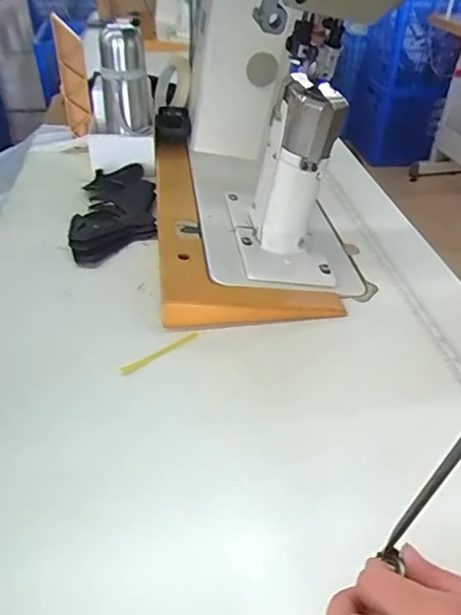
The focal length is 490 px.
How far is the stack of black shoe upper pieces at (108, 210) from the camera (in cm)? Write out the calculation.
Endpoints: (98, 170), (98, 265)
Physical size: about 12.7 cm
Apparent size = 265 - 170 = 95 px
Distance from the camera = focal length * physical size / apparent size = 490 * 12.7 / 95 = 65.5 cm
